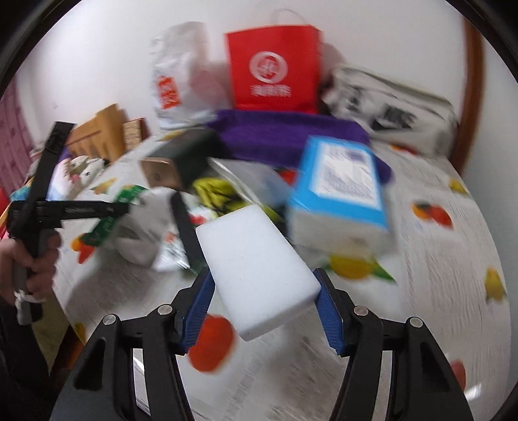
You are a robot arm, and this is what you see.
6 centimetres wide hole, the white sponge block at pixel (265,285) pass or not Yes.
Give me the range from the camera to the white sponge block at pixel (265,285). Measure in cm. 9.7 centimetres.
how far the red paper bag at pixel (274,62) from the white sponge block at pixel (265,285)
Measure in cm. 49.7 centimetres.
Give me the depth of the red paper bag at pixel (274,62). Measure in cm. 36.9 centimetres.
